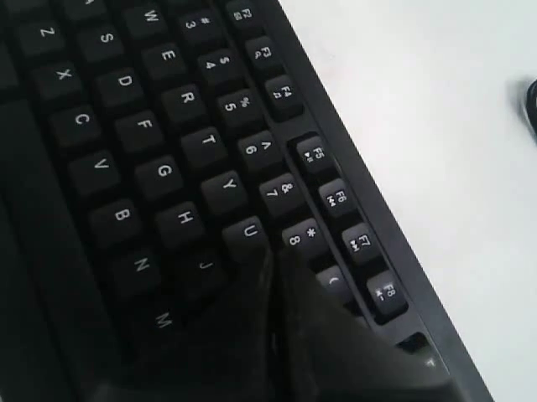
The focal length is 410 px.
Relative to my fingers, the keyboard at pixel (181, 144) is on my left.
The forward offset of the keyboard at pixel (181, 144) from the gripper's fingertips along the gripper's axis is 4 cm.
